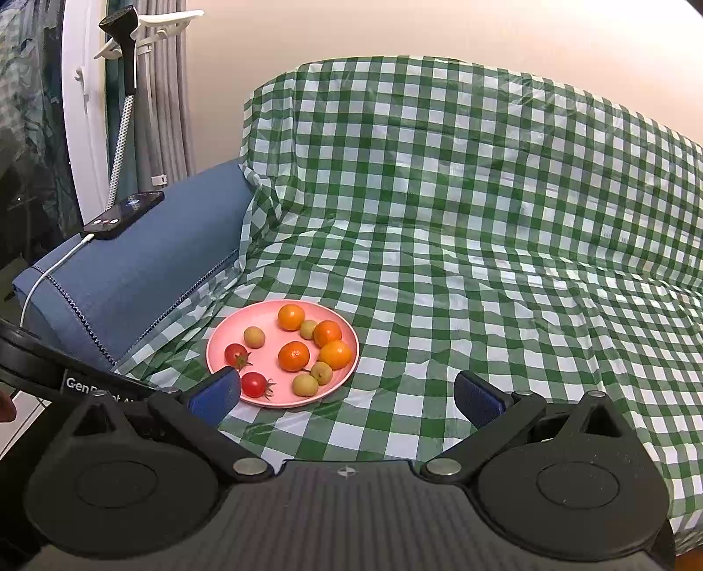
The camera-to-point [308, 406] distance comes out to 14.2 inches.
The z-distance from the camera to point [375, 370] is 16.4 inches.
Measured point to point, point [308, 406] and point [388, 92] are 26.5 inches apart.
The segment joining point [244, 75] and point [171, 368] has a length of 37.1 inches.
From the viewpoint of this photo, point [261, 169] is 27.0 inches away.
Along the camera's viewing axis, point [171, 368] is 14.5 inches out.
